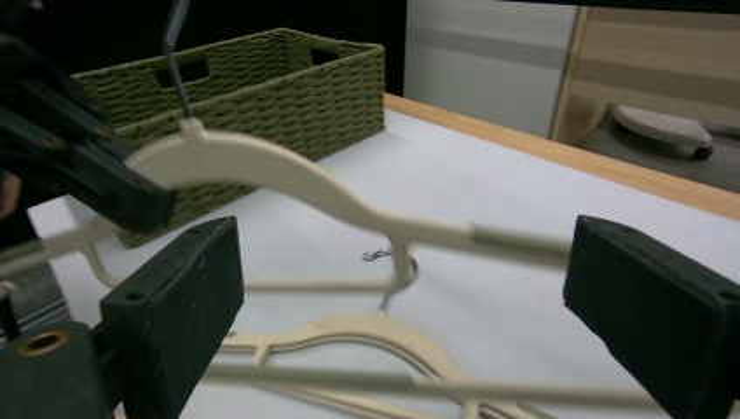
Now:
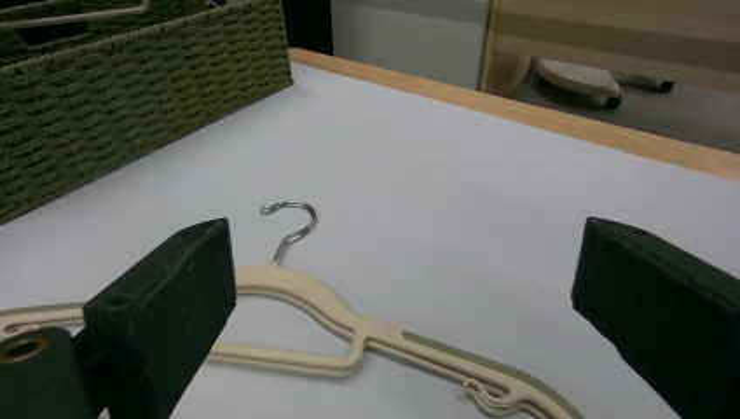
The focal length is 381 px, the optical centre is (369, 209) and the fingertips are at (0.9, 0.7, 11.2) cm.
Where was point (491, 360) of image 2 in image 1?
out of view
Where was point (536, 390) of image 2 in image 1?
out of view
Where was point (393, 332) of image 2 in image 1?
[508, 401]
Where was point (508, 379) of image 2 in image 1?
out of view
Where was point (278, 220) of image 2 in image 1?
[381, 268]
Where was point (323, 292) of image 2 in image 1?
[431, 348]
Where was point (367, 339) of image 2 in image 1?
[480, 405]
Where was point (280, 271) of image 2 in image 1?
[388, 322]
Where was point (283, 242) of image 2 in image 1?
[387, 291]
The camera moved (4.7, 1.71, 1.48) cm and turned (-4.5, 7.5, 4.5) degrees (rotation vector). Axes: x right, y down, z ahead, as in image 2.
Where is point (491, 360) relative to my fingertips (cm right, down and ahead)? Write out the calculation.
Same point in image 1: out of view, so can't triangulate
Estimated depth ≈ 21.9 cm
Right of the camera = (x - centre x) · depth / focal length = (491 - 369) · 21.9 / 381 = 7.0 cm
Down from the camera = (y - centre y) · depth / focal length = (360 - 209) · 21.9 / 381 = 8.7 cm
From the fingertips = (right, down, depth) - fingertips = (7.0, 8.7, 21.9) - (0.9, 0.7, 11.2) = (6.1, 8.0, 10.7) cm
Would closing now pinch that exact spot? no
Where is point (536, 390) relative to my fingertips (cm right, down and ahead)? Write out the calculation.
Same point in image 1: out of view, so can't triangulate
Estimated depth ≈ 20.4 cm
Right of the camera ≈ 9.1 cm
Down from the camera ≈ 9.8 cm
From the fingertips = (right, down, depth) - fingertips = (9.1, 9.8, 20.4) - (0.9, 0.7, 11.2) = (8.2, 9.1, 9.2) cm
Would closing now pinch that exact spot? no
